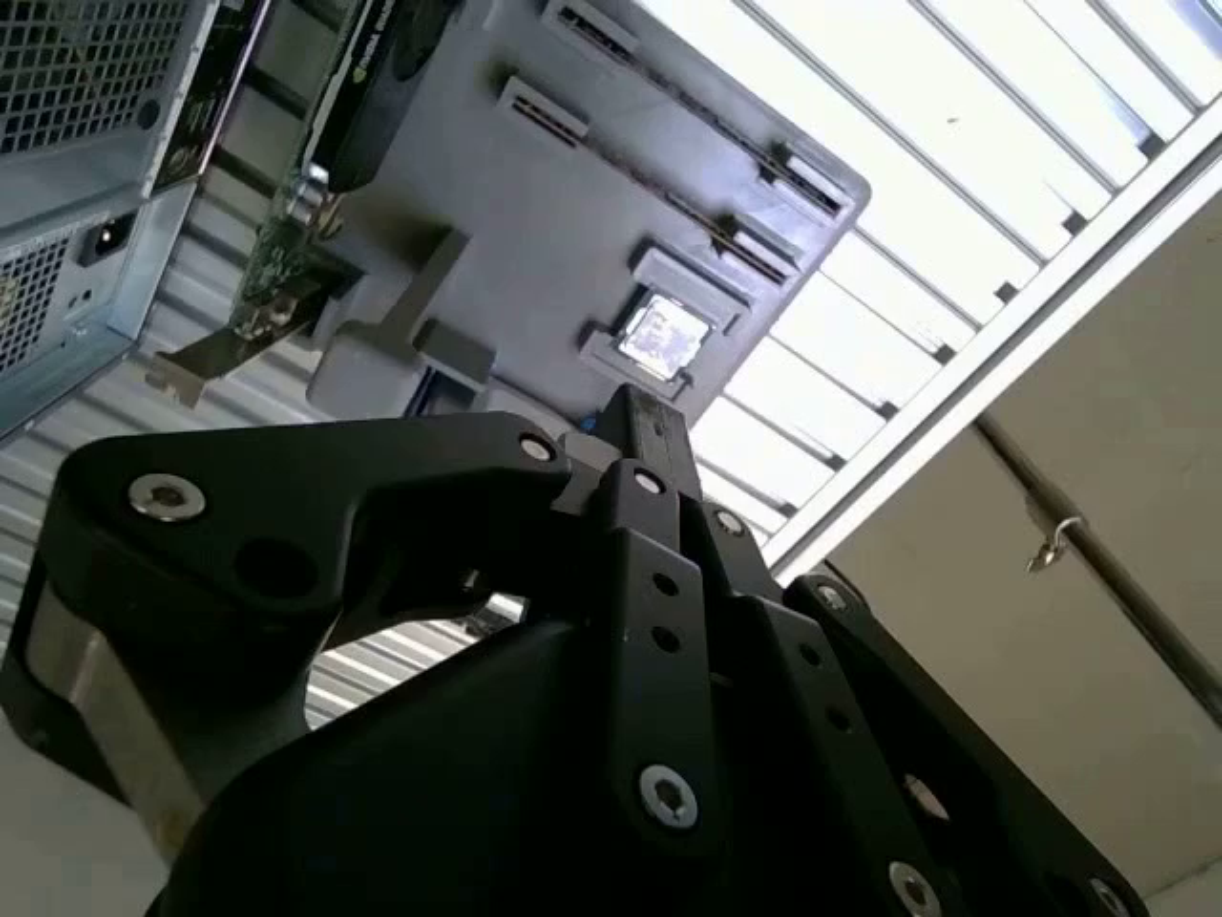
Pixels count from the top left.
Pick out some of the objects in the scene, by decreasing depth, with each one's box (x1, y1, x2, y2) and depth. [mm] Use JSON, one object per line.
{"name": "metal rod", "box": [976, 415, 1222, 728], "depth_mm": 444}
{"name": "metal rod", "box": [695, 460, 787, 537], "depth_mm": 435}
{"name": "metal rod", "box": [722, 392, 846, 472], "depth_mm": 410}
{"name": "silver CPU chip", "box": [617, 292, 710, 382], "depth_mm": 356}
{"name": "metal rod", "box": [179, 225, 248, 271], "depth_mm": 355}
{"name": "metal rod", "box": [212, 145, 277, 199], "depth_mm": 333}
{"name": "metal rod", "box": [242, 67, 307, 120], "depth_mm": 318}
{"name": "silver computer case", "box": [0, 0, 267, 436], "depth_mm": 234}

